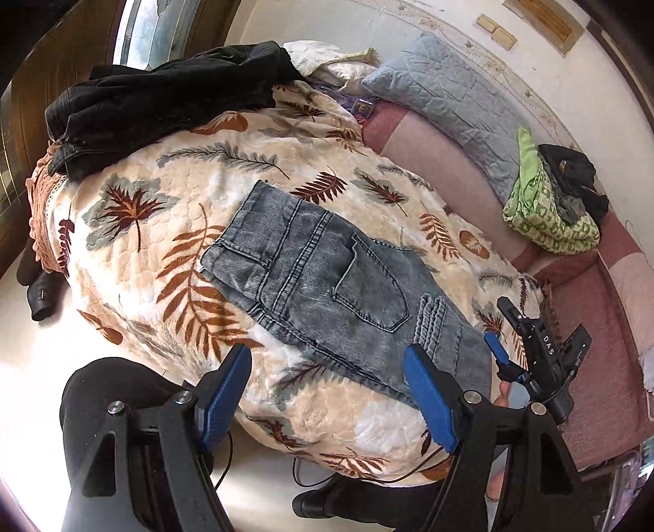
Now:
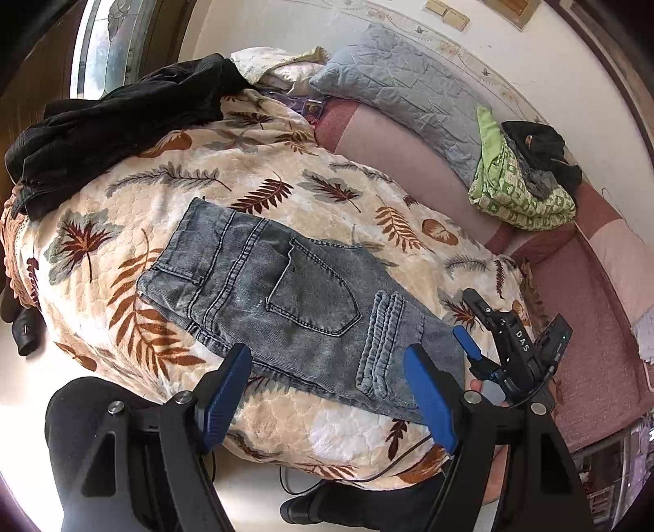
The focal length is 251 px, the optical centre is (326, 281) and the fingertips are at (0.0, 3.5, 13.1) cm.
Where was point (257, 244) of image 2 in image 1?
[324, 235]
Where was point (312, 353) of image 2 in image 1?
[372, 345]
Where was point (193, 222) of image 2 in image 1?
[259, 204]
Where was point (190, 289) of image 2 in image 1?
[259, 271]
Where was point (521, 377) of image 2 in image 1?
[545, 380]
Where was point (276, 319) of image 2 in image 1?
[342, 310]
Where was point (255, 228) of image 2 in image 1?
[321, 219]
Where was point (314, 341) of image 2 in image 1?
[373, 335]
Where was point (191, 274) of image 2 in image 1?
[258, 255]
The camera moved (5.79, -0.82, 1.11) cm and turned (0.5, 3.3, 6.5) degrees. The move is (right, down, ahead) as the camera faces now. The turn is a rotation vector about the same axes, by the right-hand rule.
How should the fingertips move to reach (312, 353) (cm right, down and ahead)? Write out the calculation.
Match in image 1: (372, 345)
Lens distortion: small
Corrected for the turn = (372, 345) rotated by (-0.5, -3.3, -6.5) degrees = (364, 342)
Shift in x = 364 - 312 = 52 px
Pixels from centre = 364 - 326 = 38 px
Depth = (focal length · move right - pixels from centre · move ahead) / shift = (251 · 5.79 - 38 · 1.11) / 52 = (1453.29 - 42.18) / 52 = 1411.11 / 52 = 27.1 cm
Right of the camera ≈ -1.5 cm
Down from the camera ≈ 8.0 cm
Offset = (right, down, depth) - fingertips = (-1.5, 8.0, 27.1) - (0.0, 3.5, 13.1) = (-1.5, 4.5, 14.0) cm
If I closed now, would that point be between the fingertips? no
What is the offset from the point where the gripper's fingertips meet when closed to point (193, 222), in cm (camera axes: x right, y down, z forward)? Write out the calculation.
Match in image 1: (259, 204)
Lens distortion: too large to triangulate
Estimated depth ≈ 28.4 cm
Right of the camera ≈ -17.0 cm
Down from the camera ≈ -7.6 cm
Offset = (right, down, depth) - fingertips = (-17.0, -7.6, 28.4) - (0.0, 3.5, 13.1) = (-17.0, -11.1, 15.3) cm
If I closed now, would that point be between the fingertips? no
